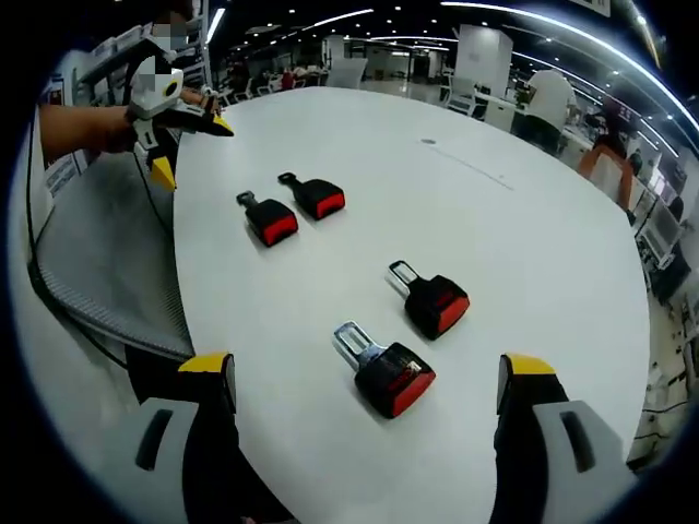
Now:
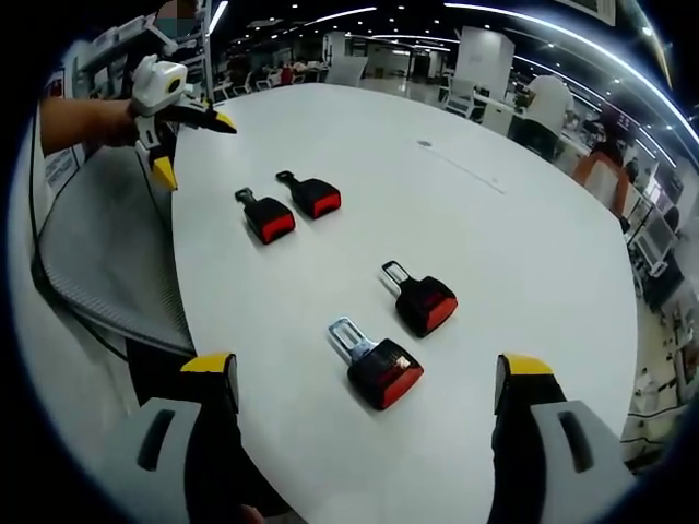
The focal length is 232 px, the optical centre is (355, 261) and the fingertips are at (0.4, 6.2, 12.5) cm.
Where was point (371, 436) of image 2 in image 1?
[380, 444]
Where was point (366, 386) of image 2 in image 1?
[375, 392]
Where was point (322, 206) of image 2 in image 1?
[326, 207]
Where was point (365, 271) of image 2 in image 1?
[371, 272]
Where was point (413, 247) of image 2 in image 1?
[420, 245]
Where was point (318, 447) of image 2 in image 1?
[325, 455]
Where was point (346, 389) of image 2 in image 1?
[354, 395]
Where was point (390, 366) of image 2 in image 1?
[400, 371]
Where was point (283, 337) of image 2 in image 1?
[287, 341]
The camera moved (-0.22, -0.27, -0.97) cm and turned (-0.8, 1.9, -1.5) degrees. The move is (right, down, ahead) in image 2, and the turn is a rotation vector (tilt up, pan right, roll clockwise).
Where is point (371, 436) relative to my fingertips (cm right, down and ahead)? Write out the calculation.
Same point in image 1: (380, 444)
Lens distortion: too large to triangulate
Estimated depth ~ 14.7 cm
Right of the camera ~ 1.3 cm
Down from the camera ~ 14.1 cm
From the fingertips = (right, down, depth) - fingertips = (1.3, 14.1, 14.7) - (0.4, 6.2, 12.5) = (0.9, 7.9, 2.2) cm
Is that point where the fingertips would close? no
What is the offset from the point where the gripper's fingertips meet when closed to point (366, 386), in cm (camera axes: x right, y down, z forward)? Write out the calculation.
Same point in image 1: (375, 392)
Lens distortion: too large to triangulate
Estimated depth ~ 16.0 cm
Right of the camera ~ 0.9 cm
Down from the camera ~ 9.6 cm
From the fingertips = (right, down, depth) - fingertips = (0.9, 9.6, 16.0) - (0.4, 6.2, 12.5) = (0.5, 3.4, 3.5) cm
Is that point where the fingertips would close? no
